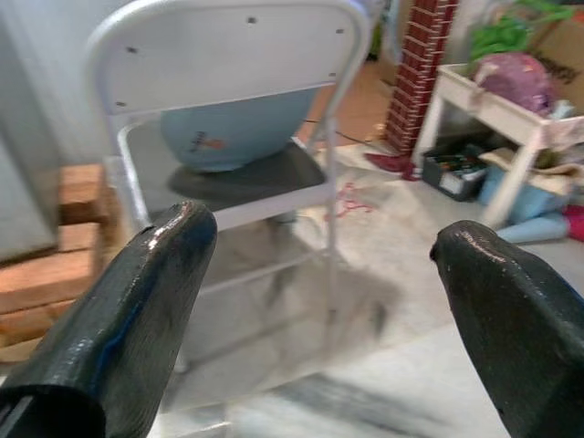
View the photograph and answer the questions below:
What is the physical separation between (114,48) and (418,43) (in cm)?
119.6

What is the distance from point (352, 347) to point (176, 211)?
0.876m

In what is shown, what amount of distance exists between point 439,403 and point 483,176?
2.718 feet

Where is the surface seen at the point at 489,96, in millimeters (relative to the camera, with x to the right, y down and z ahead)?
(605, -366, 1119)

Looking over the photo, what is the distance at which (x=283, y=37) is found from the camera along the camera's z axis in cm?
49.5

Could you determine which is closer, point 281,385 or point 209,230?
point 209,230

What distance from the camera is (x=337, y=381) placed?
827 millimetres

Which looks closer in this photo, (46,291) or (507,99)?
(46,291)

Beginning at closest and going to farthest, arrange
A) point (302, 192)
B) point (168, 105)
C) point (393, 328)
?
point (168, 105) < point (302, 192) < point (393, 328)

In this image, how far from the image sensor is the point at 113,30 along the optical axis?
39.5 cm

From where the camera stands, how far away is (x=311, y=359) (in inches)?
33.90

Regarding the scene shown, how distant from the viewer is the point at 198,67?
1.585 feet

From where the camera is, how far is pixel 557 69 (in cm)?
109.7

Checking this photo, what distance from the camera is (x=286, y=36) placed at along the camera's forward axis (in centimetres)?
49.4

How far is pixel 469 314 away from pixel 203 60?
0.477m

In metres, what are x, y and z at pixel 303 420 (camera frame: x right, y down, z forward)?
(0.025, 0.428, 0.769)

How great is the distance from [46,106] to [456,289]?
1.178 metres

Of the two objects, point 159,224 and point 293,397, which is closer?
point 159,224

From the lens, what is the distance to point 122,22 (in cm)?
39.2

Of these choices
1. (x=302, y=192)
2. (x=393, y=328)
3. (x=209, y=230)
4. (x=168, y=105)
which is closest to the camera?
(x=209, y=230)

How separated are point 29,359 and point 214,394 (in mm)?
839

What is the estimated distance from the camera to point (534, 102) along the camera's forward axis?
3.383 feet

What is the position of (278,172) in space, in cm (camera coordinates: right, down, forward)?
(-2.7, -9.0, 76.2)
